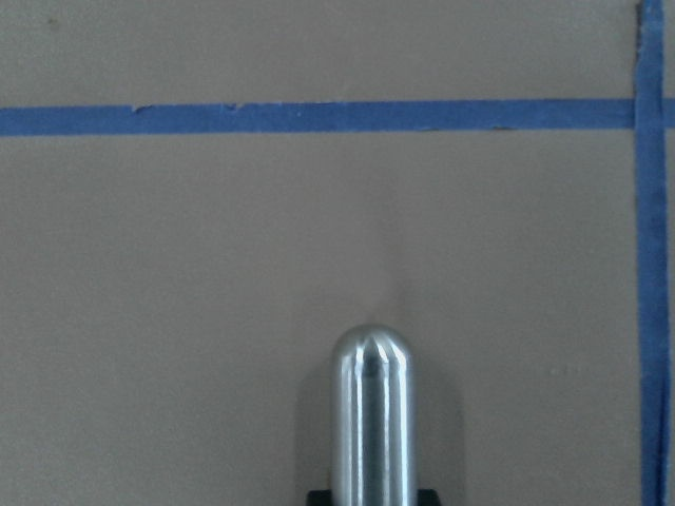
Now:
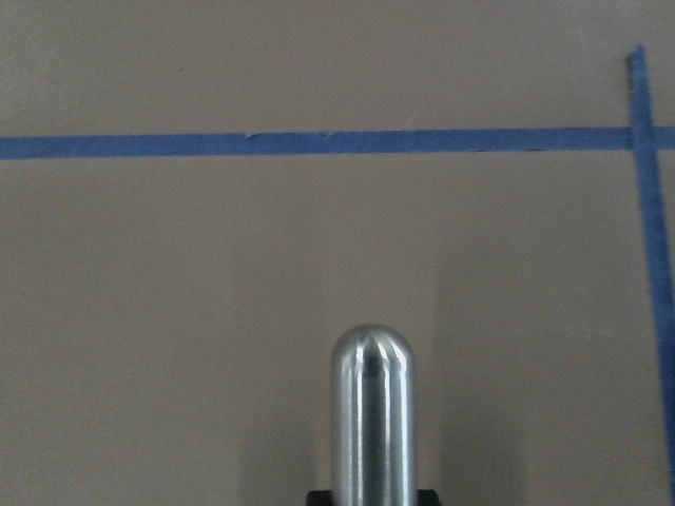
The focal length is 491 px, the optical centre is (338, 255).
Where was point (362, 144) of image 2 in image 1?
[281, 121]
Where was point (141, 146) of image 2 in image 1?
[1, 122]
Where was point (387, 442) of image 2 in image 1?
moved
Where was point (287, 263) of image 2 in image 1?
[186, 273]
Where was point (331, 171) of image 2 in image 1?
[241, 156]
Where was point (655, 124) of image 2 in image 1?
[666, 95]
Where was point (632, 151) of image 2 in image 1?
[633, 131]
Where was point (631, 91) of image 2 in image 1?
[637, 49]
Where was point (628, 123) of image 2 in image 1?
[630, 94]
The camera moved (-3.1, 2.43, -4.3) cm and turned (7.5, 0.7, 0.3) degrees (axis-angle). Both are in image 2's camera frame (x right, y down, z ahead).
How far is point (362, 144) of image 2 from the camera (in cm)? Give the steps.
In image 1: (281, 121)
Lens distortion: small
With the camera's turn undone = (281, 121) rotated by (-7.5, -0.7, -0.3) degrees = (276, 188)
Shift in x = 276 - 362 = -86 px
Pixels from centre = 276 - 338 = -62 px
Depth = (focal length * move right - pixels from centre * move ahead) / shift = (491 * (-3.1) - (-62) * (-4.3)) / (-86) = (-1522.1 - 266.6) / (-86) = -1788.7 / (-86) = 20.8 cm
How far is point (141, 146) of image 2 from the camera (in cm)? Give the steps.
In image 1: (1, 122)
Lens distortion: small
With the camera's turn undone = (1, 122) rotated by (-7.5, -0.7, -0.3) degrees = (1, 190)
Shift in x = 1 - 141 = -140 px
Pixels from centre = 1 - 338 = -337 px
Depth = (focal length * move right - pixels from centre * move ahead) / shift = (491 * (-3.1) - (-337) * (-4.3)) / (-140) = (-1522.1 - 1449.1) / (-140) = -2971.2 / (-140) = 21.2 cm
